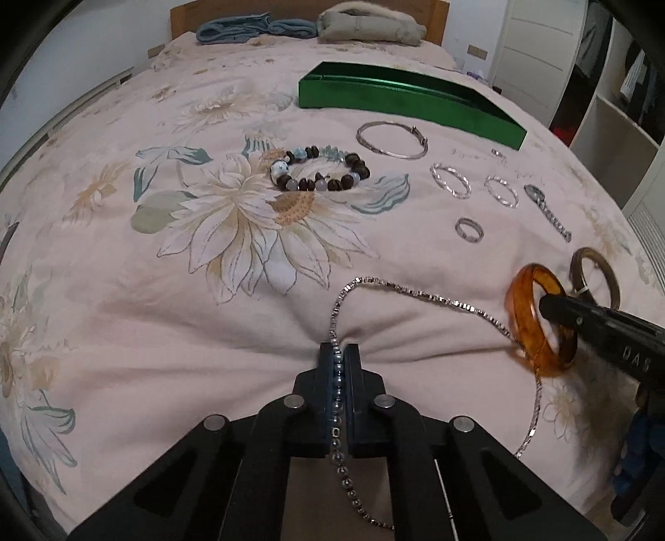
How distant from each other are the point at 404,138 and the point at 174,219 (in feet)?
0.69

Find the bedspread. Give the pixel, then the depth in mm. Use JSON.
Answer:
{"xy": [124, 292], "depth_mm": 102}

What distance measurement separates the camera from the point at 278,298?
0.364ft

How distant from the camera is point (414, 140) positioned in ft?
0.70

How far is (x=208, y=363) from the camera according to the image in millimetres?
95

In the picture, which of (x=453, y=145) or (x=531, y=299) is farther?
(x=453, y=145)

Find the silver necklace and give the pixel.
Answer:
[419, 294]

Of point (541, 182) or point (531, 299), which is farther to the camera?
point (541, 182)

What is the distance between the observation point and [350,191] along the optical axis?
155 mm

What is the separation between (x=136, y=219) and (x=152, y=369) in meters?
0.10

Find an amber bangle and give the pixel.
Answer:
(536, 337)

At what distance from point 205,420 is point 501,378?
12.6 cm

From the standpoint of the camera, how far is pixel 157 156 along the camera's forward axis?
173 millimetres

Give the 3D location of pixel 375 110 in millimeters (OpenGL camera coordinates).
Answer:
(43, 199, -244)

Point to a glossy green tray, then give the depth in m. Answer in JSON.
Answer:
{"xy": [406, 102], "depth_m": 0.232}

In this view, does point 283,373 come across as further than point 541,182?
No

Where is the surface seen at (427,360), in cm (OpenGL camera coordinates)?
(3.9, -3.4, -10.5)

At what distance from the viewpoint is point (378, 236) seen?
5.32 inches

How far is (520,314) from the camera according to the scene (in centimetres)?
11.5

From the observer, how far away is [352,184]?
15.8 centimetres

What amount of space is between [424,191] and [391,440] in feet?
0.51
